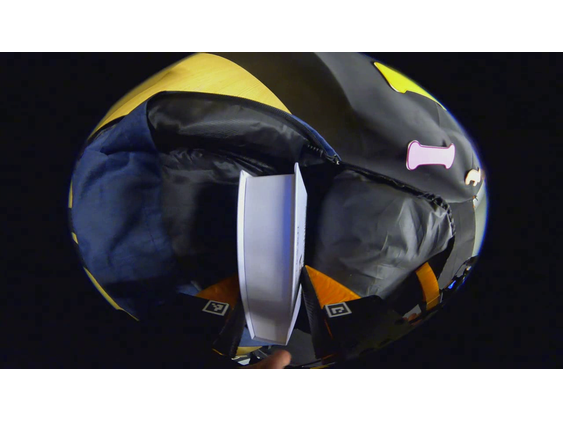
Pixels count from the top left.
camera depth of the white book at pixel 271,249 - 7.7 cm
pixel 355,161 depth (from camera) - 48.1 cm
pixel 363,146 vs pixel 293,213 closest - pixel 293,213
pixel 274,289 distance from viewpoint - 7.6 cm
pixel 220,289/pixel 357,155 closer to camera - pixel 220,289
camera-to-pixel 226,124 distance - 8.5 cm
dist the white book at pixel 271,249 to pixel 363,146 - 51.2 cm
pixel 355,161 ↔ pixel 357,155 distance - 4.0 cm
